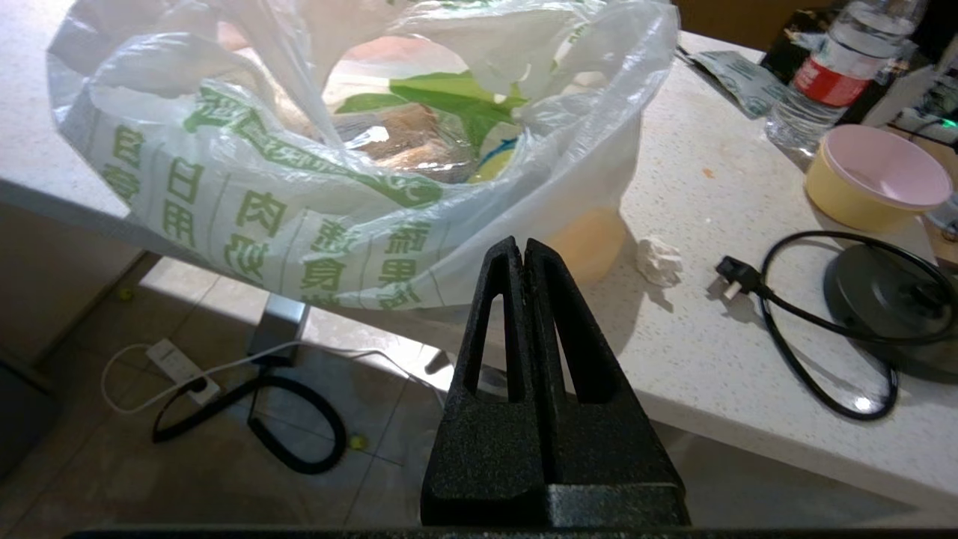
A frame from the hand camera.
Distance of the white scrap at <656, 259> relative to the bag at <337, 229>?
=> Straight line: 27.1 centimeters.
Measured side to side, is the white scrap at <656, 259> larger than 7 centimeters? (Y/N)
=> N.
